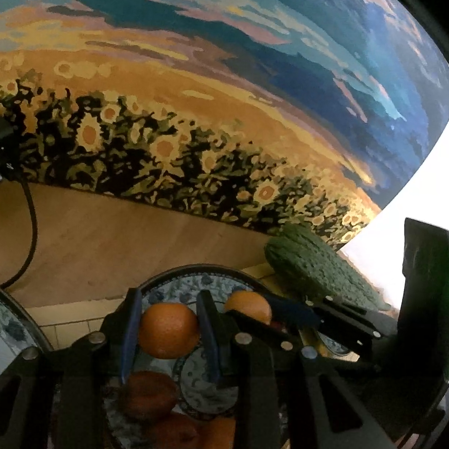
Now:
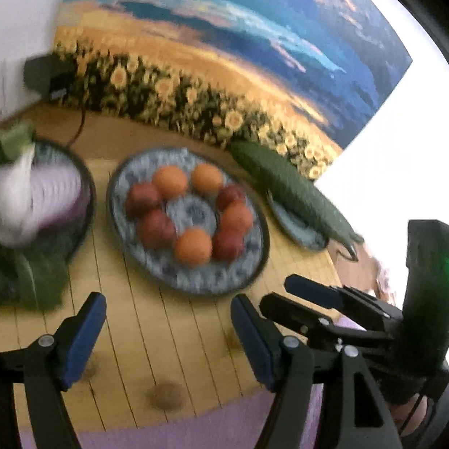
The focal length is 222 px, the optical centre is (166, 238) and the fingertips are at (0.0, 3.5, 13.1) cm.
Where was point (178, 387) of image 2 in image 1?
out of view
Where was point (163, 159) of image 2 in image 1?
[171, 289]
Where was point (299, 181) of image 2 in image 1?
[340, 269]
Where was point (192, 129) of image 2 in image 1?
[206, 207]
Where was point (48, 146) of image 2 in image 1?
out of view
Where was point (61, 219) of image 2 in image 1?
out of view
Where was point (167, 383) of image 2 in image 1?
out of view
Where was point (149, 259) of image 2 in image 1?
out of view
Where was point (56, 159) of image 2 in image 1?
[4, 320]
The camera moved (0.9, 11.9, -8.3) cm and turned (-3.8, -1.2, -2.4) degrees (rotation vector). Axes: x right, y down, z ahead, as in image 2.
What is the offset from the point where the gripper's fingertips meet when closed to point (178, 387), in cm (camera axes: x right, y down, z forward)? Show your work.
Match in image 1: out of view, so can't triangulate
Depth: about 14.1 cm
Right of the camera: about 0.9 cm
Down from the camera: about 11.3 cm
From the fingertips = (right, down, depth) - fingertips = (0.9, 11.3, 14.1) - (0.0, 3.5, 13.1) = (0.9, 7.8, 1.0) cm
Between the fingers? no
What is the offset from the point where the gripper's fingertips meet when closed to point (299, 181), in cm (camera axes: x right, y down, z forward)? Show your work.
Match in image 1: (340, 269)
Lens distortion: too large to triangulate
Depth: about 26.4 cm
Right of the camera: about 18.6 cm
Down from the camera: about -8.0 cm
From the fingertips = (right, down, depth) - fingertips = (18.6, -8.0, 26.4) - (0.0, 3.5, 13.1) = (18.6, -11.5, 13.3) cm
Between the fingers? no
